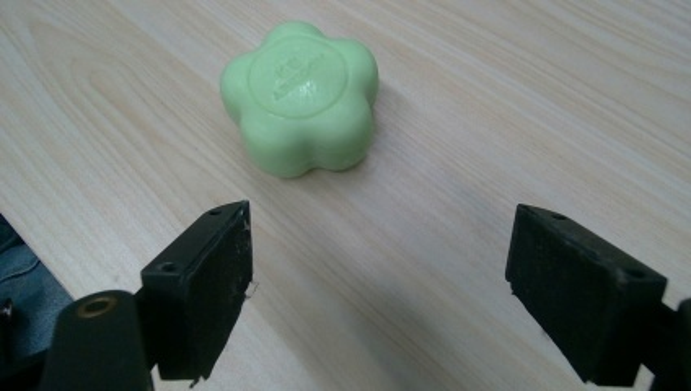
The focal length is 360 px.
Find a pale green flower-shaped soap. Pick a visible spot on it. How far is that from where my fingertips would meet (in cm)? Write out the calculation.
Where the fingertips would meet: at (372, 215), depth ≈ 11.2 cm
Pale green flower-shaped soap: at (299, 87), depth ≈ 13.5 cm
Forward = object depth - fingertip depth = 13.5 - 11.2 = 2.3 cm
Right of the fingertips ≈ -2.6 cm
Down from the fingertips ≈ -4.8 cm
Total distance = √(forward² + right² + down²) = √(2.3² + (-2.6)² + (-4.8)²) = 5.9 cm
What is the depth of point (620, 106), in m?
0.17
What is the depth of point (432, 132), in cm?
16.8
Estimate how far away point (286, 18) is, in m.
0.19
